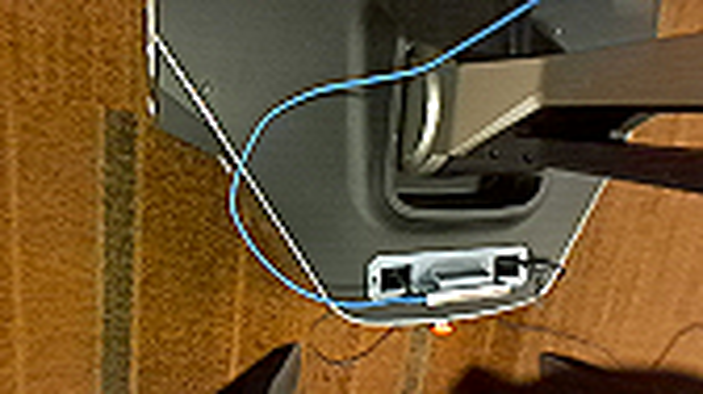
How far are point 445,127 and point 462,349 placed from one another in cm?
79.4

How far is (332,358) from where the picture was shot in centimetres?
83.7

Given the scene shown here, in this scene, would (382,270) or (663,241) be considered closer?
(382,270)

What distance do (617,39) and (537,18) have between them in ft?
0.43

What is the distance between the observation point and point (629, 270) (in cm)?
109.0

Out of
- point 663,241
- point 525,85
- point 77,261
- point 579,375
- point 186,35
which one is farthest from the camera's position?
point 663,241

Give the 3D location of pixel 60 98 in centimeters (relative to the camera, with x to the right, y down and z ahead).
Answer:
(-44.4, -15.1, 58.0)

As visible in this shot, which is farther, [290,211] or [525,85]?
[290,211]

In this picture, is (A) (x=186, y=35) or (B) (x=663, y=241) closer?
(A) (x=186, y=35)

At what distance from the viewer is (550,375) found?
104 mm

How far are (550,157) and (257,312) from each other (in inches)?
25.18

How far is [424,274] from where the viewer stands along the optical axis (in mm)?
463

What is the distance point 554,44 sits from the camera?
46.3 centimetres

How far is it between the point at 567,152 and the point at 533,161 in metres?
0.04

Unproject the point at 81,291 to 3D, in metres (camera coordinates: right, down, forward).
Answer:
(-0.465, 0.162, 0.654)

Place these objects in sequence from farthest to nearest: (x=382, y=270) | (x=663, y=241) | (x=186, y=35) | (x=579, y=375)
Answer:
(x=663, y=241) > (x=382, y=270) > (x=186, y=35) > (x=579, y=375)

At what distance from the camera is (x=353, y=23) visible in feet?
1.30

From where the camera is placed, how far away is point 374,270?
17.55 inches

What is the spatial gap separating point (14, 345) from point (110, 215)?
277 millimetres

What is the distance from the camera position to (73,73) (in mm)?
577

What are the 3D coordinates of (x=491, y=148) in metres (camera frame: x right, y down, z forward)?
(0.113, -0.039, 0.307)

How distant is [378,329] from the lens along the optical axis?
861 millimetres

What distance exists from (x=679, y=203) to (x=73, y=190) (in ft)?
4.88
